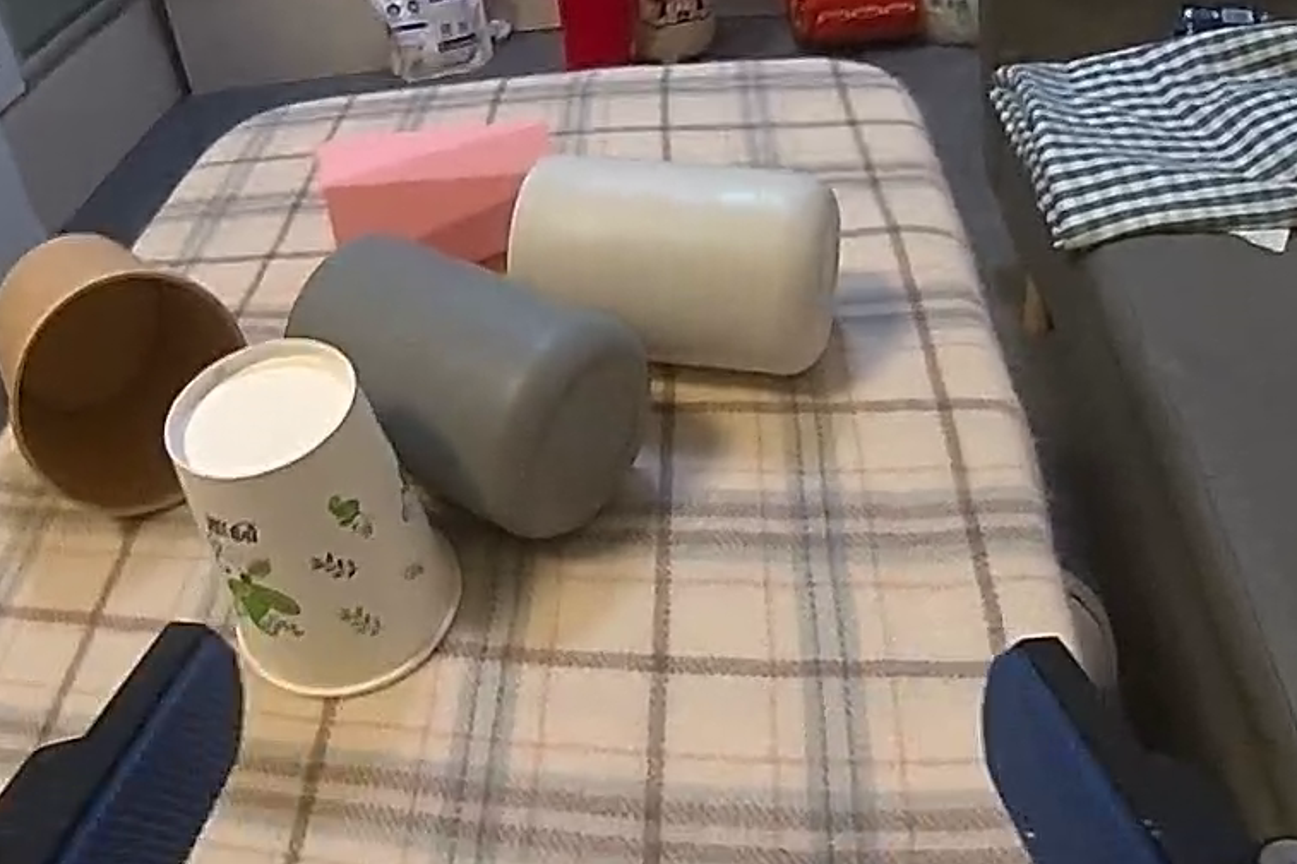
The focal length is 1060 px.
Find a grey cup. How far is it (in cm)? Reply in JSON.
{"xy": [508, 396], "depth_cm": 28.8}
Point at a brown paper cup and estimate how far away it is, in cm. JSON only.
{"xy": [98, 342], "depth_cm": 38.9}
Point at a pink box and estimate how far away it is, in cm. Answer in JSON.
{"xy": [441, 187], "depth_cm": 41.2}
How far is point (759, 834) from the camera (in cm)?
23.9
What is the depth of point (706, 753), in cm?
26.0
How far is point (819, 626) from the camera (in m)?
0.29
